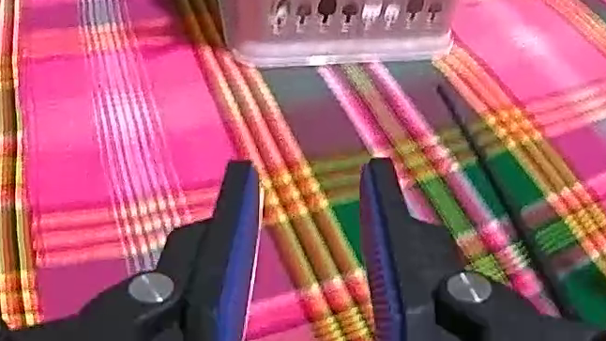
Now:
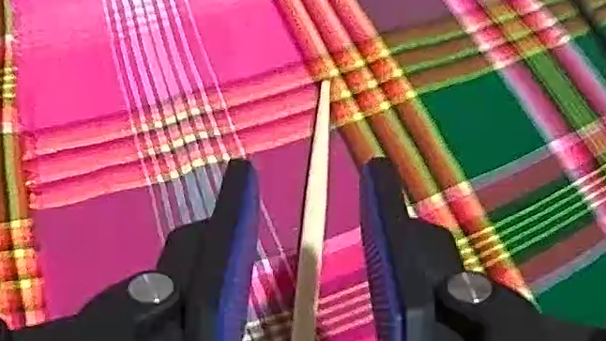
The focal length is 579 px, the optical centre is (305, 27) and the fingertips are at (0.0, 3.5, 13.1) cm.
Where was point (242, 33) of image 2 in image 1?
[201, 150]
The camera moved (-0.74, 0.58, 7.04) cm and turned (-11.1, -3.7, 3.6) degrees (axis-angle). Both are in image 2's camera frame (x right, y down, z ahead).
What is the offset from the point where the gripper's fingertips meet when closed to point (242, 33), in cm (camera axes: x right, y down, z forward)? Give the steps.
In image 1: (201, 150)
Lens distortion: small
Corrected for the turn = (201, 150) rotated by (11.1, 3.7, -3.6) degrees = (245, 40)
Parallax in y = 40 − 33 = 7 px, too small to triangulate
Depth by eye ≈ 21.7 cm
Right of the camera = (x − centre x) × depth ÷ focal length = (242 − 305) × 21.7 ÷ 579 = -2.4 cm
Down from the camera = (y − centre y) × depth ÷ focal length = (33 − 27) × 21.7 ÷ 579 = 0.2 cm
Offset = (right, down, depth) − fingertips = (-2.4, 0.2, 21.7) − (0.0, 3.5, 13.1) = (-2.4, -3.3, 8.6) cm
Between the fingers? no
